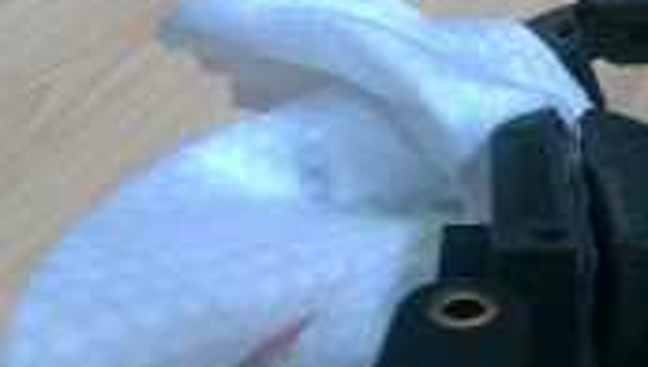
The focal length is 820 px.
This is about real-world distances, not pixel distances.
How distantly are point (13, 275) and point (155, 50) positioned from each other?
0.314 feet

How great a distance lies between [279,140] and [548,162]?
5.6cm

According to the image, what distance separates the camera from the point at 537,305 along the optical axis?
0.251 ft

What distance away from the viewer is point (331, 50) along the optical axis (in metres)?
0.123

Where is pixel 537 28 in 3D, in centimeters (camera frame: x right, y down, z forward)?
(3.2, -2.4, 12.0)

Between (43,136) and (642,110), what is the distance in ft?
0.667

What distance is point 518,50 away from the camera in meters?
0.119

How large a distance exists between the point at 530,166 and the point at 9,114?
0.795 feet

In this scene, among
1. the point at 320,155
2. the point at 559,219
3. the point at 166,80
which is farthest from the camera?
the point at 166,80

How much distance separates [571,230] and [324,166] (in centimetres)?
6.1

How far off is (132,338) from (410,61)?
0.055m

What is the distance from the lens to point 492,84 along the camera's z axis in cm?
11.5

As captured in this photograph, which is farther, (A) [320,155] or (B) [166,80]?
(B) [166,80]

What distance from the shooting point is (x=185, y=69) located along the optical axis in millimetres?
304

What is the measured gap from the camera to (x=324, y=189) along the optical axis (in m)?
0.133

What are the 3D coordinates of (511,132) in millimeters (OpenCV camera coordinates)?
(24, -6, 101)

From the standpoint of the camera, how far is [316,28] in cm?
12.3

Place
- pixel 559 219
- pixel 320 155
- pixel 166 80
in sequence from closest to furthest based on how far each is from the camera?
pixel 559 219 < pixel 320 155 < pixel 166 80

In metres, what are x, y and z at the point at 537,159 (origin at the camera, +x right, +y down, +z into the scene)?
(0.025, -0.003, 0.092)

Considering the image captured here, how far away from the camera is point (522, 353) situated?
65mm

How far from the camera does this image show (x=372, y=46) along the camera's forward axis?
12.0cm
